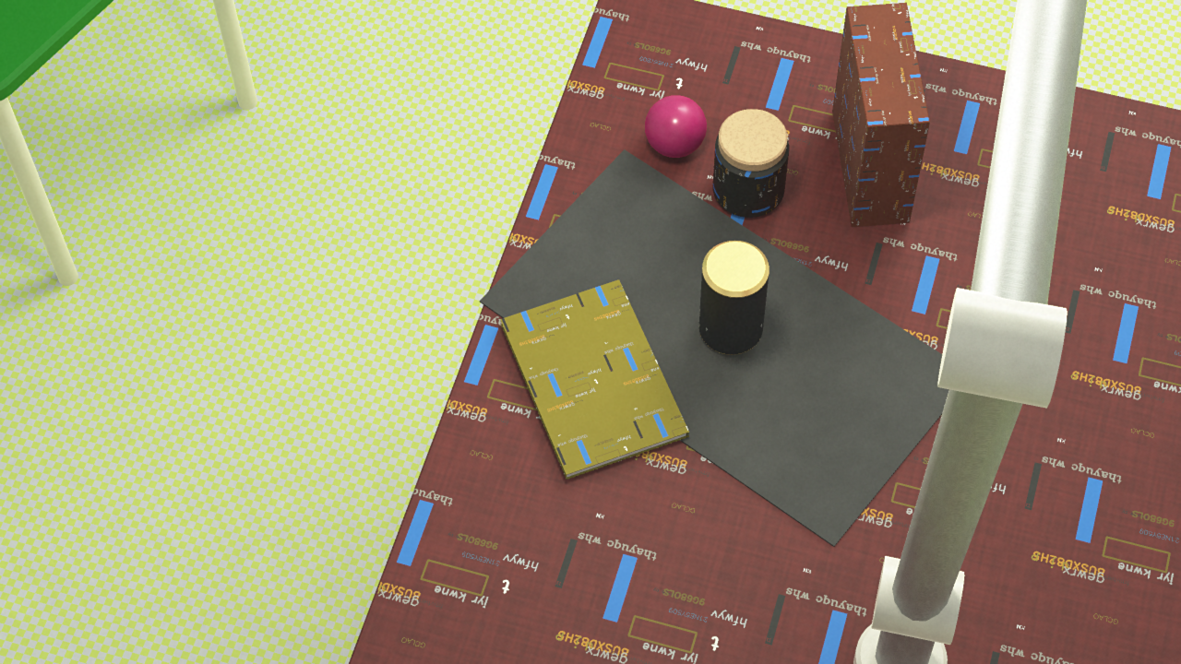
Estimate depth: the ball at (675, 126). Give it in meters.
2.37
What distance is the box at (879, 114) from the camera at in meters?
2.22
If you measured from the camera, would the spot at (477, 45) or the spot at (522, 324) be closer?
spot at (522, 324)
